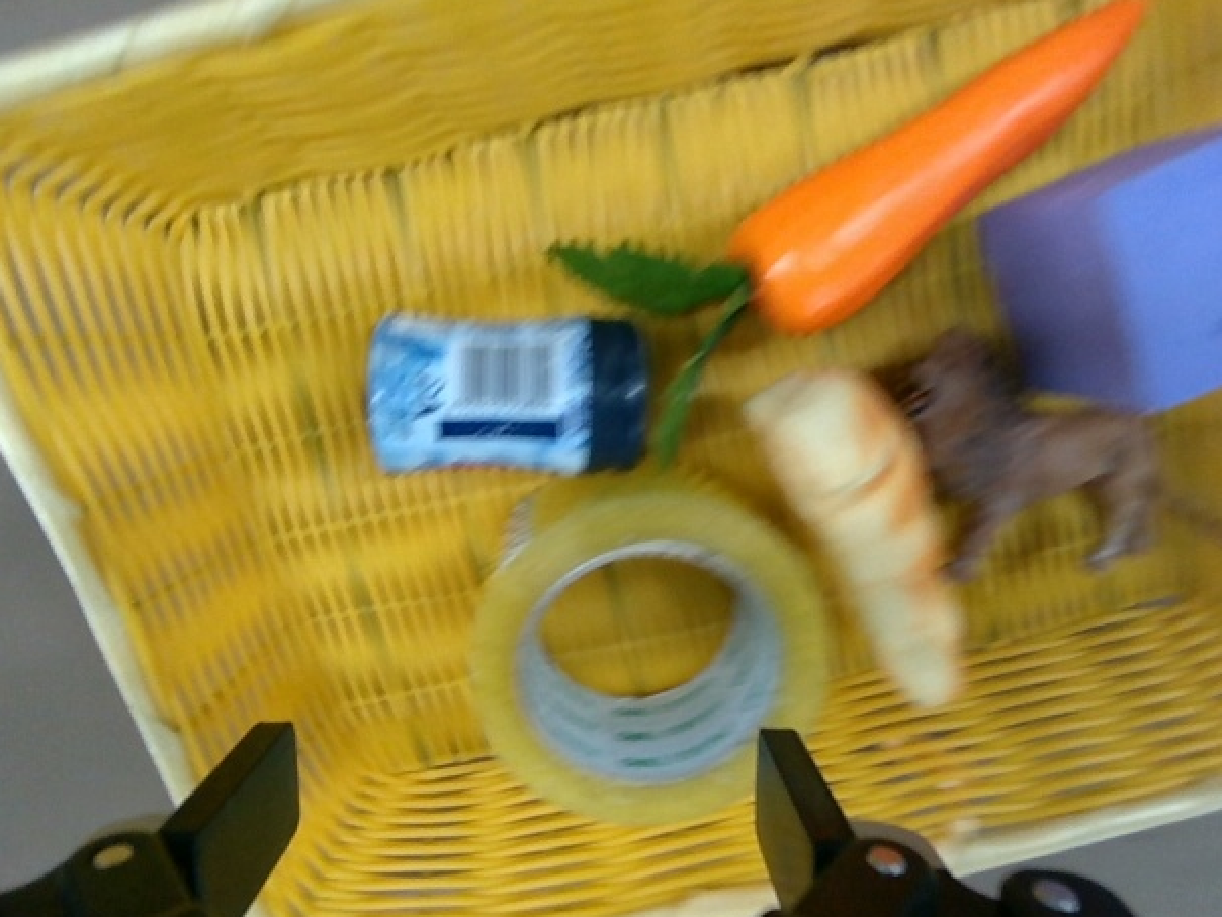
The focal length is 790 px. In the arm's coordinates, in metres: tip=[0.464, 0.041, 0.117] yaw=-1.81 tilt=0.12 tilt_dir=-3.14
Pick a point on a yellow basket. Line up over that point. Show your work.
Yellow basket: at (197, 195)
Where the gripper would land: (539, 602)
Error right in the image ≈ -0.097 m
Error up in the image ≈ 0.120 m
Image right, in the arm's axes = (cos(yaw), sin(yaw)) = (cos(-1.81), sin(-1.81)) = (-0.237, -0.972)
Image up, in the arm's axes = (-sin(yaw), cos(yaw)) = (0.972, -0.237)
Move = error right × image right + error up × image up = -0.097 × (-0.237, -0.972) + 0.120 × (0.972, -0.237) = (0.140, 0.066) m
New position = tip + move = (0.464, 0.041) + (0.140, 0.066) = (0.604, 0.107) m
Length of the move = √(0.140² + 0.066²) = 0.155 m
Lined up already (within 0.02 m)? 0.155 ≥ 0.02, so no
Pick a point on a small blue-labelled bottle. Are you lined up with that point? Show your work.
Small blue-labelled bottle: at (543, 395)
Where the gripper would land: (539, 602)
Error right in the image ≈ 0.003 m
Error up in the image ≈ 0.063 m
Image right, in the arm's axes = (cos(yaw), sin(yaw)) = (cos(-1.81), sin(-1.81)) = (-0.237, -0.972)
Image up, in the arm's axes = (-sin(yaw), cos(yaw)) = (0.972, -0.237)
Move = error right × image right + error up × image up = 0.003 × (-0.237, -0.972) + 0.063 × (0.972, -0.237) = (0.061, -0.018) m
New position = tip + move = (0.464, 0.041) + (0.061, -0.018) = (0.525, 0.023) m
Length of the move = √(0.061² + (-0.018)²) = 0.064 m
Lined up (within 0.02 m)? 0.064 ≥ 0.02, so no
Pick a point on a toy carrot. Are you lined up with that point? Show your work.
Toy carrot: at (812, 256)
Where the gripper would land: (539, 602)
Error right in the image ≈ 0.080 m
Error up in the image ≈ 0.100 m
Image right, in the arm's axes = (cos(yaw), sin(yaw)) = (cos(-1.81), sin(-1.81)) = (-0.237, -0.972)
Image up, in the arm's axes = (-sin(yaw), cos(yaw)) = (0.972, -0.237)
Move = error right × image right + error up × image up = 0.080 × (-0.237, -0.972) + 0.100 × (0.972, -0.237) = (0.078, -0.101) m
New position = tip + move = (0.464, 0.041) + (0.078, -0.101) = (0.542, -0.060) m
Length of the move = √(0.078² + (-0.101)²) = 0.128 m
Lined up (within 0.02 m)? 0.128 ≥ 0.02, so no
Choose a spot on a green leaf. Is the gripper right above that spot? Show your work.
Green leaf: at (654, 284)
Where the gripper would land: (539, 602)
Error right in the image ≈ 0.037 m
Error up in the image ≈ 0.092 m
Image right, in the arm's axes = (cos(yaw), sin(yaw)) = (cos(-1.81), sin(-1.81)) = (-0.237, -0.972)
Image up, in the arm's axes = (-sin(yaw), cos(yaw)) = (0.972, -0.237)
Move = error right × image right + error up × image up = 0.037 × (-0.237, -0.972) + 0.092 × (0.972, -0.237) = (0.081, -0.058) m
New position = tip + move = (0.464, 0.041) + (0.081, -0.058) = (0.545, -0.017) m
Length of the move = √(0.081² + (-0.058)²) = 0.100 m
Lined up (within 0.02 m)? 0.100 ≥ 0.02, so no
